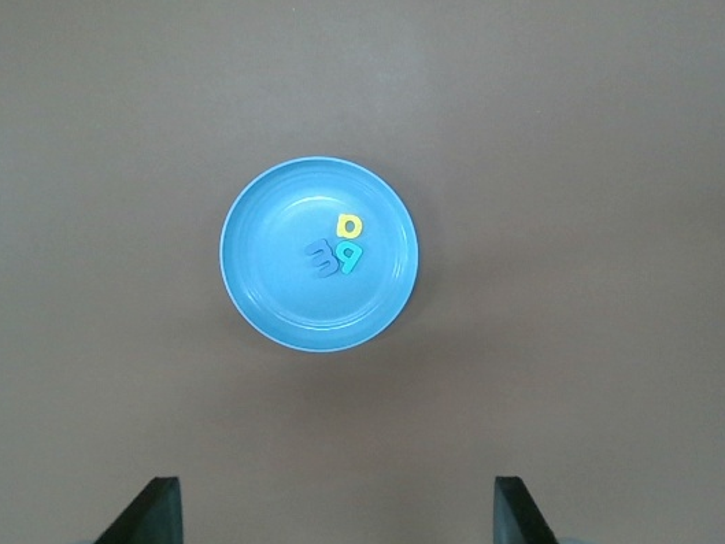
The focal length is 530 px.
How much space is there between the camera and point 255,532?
609 mm

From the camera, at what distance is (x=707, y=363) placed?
1.913 ft

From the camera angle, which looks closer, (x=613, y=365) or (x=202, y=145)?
(x=202, y=145)

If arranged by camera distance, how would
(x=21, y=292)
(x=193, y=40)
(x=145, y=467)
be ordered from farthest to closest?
(x=145, y=467) > (x=21, y=292) > (x=193, y=40)

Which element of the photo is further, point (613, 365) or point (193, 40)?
point (613, 365)

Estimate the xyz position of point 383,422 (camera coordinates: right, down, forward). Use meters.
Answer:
(0.023, 0.168, 0.587)

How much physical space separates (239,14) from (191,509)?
531mm

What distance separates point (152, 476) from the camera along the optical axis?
0.593 m

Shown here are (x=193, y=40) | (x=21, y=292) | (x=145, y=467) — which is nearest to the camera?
(x=193, y=40)

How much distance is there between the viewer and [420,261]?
557mm

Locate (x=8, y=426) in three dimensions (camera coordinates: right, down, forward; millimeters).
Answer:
(-388, 170, 580)

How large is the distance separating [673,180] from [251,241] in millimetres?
441

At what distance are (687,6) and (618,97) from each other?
0.344ft

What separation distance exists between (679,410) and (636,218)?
0.231 metres

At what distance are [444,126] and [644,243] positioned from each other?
0.813ft

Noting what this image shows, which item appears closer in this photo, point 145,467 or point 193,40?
point 193,40

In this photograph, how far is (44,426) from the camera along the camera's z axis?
58.1 cm

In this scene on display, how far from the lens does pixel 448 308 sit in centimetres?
56.7

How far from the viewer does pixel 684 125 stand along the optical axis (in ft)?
1.764

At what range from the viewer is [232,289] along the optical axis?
0.533 metres

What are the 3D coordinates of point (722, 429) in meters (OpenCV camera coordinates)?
(0.418, 0.183, 0.597)

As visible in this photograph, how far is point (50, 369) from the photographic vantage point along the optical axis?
0.570 meters
